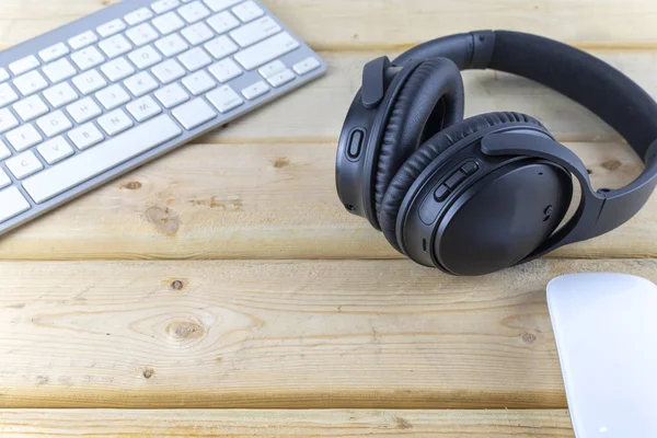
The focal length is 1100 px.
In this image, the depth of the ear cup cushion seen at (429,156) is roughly 54 centimetres.
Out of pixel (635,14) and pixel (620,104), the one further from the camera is pixel (635,14).
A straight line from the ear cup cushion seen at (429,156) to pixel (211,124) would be 17 centimetres long.
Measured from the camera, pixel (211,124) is 65 centimetres away.
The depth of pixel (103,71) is 67 centimetres.
